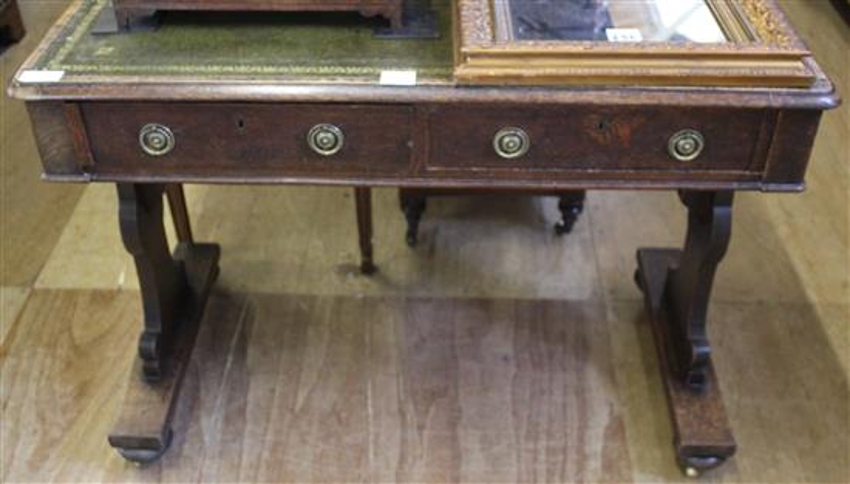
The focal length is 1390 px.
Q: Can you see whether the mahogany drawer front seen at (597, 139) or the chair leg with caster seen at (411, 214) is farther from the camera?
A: The chair leg with caster.
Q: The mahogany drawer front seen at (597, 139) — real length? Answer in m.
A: 0.46 metres.
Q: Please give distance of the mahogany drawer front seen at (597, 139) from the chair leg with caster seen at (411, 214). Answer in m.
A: 0.80 metres.
